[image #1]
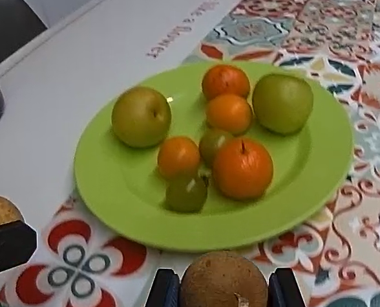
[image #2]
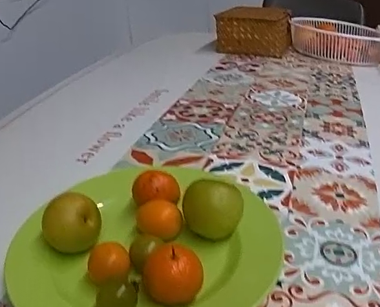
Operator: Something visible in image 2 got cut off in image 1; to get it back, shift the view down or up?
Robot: Up
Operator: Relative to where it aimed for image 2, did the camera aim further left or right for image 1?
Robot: Left
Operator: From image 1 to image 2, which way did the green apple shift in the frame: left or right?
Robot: Left
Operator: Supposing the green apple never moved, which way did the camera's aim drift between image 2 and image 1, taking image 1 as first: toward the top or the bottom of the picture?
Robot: The top
